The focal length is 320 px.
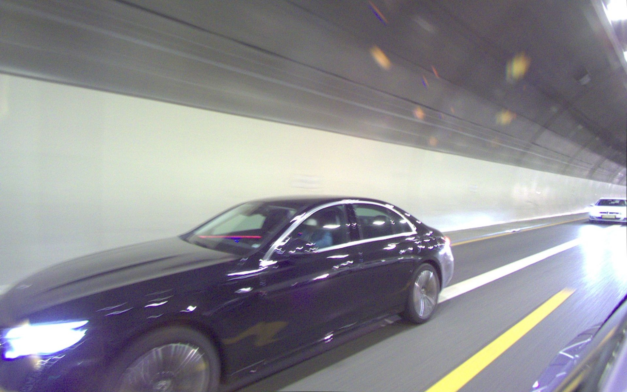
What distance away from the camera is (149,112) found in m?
5.80

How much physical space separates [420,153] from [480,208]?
18.4 feet

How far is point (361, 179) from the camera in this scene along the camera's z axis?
9.78 metres

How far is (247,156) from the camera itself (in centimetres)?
724

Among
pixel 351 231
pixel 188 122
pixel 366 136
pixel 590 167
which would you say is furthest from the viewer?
pixel 590 167

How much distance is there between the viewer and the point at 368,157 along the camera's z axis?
32.2 feet

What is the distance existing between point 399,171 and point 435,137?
2.03 meters

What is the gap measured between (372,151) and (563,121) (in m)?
14.4

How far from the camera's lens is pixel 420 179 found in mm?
11835

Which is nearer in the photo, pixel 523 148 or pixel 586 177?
pixel 523 148

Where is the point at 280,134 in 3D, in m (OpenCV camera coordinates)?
(-0.69, -1.32, 7.62)

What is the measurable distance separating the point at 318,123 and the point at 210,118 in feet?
9.22

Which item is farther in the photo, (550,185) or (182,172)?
(550,185)

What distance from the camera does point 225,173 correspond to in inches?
272

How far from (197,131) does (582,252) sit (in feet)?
32.9

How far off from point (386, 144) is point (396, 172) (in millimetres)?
1167

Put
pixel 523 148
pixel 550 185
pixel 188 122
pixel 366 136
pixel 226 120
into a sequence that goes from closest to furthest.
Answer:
pixel 188 122 → pixel 226 120 → pixel 366 136 → pixel 523 148 → pixel 550 185

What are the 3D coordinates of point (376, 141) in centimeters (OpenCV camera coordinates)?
(204, -147, 983)

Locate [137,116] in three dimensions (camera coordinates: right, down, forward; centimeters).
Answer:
(-302, -128, 571)

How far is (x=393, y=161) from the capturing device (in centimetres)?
1061

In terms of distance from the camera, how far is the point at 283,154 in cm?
782

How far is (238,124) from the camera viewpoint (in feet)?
22.7
